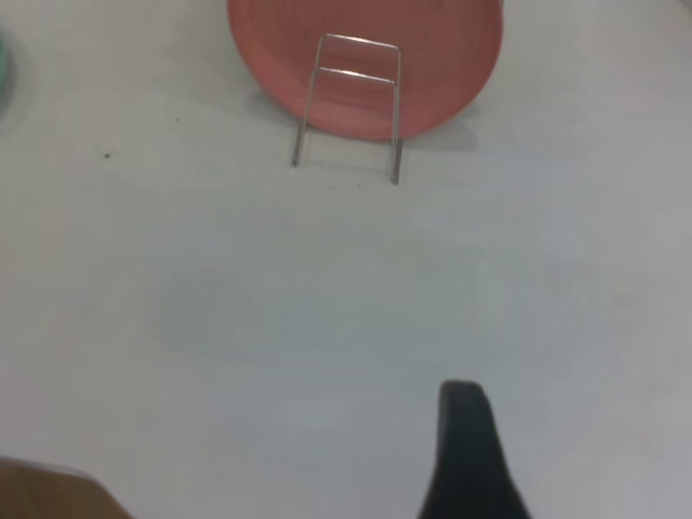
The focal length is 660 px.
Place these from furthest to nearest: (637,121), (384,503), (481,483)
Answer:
(637,121), (384,503), (481,483)

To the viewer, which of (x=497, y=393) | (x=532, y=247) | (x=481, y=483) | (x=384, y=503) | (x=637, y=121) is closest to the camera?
(x=481, y=483)

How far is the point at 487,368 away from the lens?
1.520 feet

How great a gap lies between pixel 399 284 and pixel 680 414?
0.694 feet

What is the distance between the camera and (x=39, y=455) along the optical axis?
0.415m

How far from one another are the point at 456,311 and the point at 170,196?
24.0 cm

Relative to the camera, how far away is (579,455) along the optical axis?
43.5 cm

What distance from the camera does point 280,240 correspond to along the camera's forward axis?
507mm

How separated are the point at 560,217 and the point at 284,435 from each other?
0.922 feet

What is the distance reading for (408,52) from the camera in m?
0.529

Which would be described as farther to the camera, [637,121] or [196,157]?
[637,121]

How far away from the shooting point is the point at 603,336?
482mm

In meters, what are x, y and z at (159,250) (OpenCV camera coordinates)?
(-0.136, -0.011, 0.495)

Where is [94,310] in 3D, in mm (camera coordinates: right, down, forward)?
(-173, 32, 467)

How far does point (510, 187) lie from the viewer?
54.7 centimetres

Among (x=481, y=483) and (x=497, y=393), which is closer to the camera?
(x=481, y=483)

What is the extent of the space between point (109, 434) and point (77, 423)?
23mm

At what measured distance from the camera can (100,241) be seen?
19.53 inches

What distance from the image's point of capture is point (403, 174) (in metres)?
0.547

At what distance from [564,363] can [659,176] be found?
0.675 ft

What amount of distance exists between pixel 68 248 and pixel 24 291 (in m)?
0.044

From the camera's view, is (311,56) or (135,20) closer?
(311,56)

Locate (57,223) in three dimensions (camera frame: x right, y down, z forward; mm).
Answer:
(-214, -32, 502)
